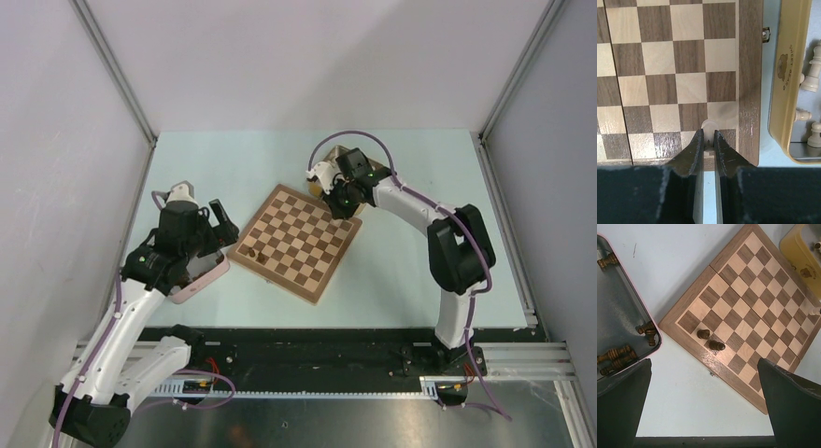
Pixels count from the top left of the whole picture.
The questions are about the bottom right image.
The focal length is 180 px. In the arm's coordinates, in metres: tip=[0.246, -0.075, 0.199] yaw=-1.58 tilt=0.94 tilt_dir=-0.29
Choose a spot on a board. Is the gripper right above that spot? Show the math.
Board: at (752, 304)
Spot straight below the gripper: (668, 348)
Gap right in the image ~ 0.159 m
Gap up in the image ~ 0.083 m
Image right, in the arm's axes = (cos(yaw), sin(yaw)) = (cos(-1.58), sin(-1.58)) = (-0.009, -1.000)
Image up, in the arm's axes = (-sin(yaw), cos(yaw)) = (1.000, -0.009)
Move = gap right * image right + gap up * image up = 0.159 * (-0.009, -1.000) + 0.083 * (1.000, -0.009) = (0.082, -0.160) m
Target = tip + move = (0.246, -0.075) + (0.082, -0.160) = (0.328, -0.235) m
Length of the move = sqrt(0.082**2 + (-0.160)**2) = 0.180 m
Lined up (within 0.02 m)? 0.180 >= 0.02, so no
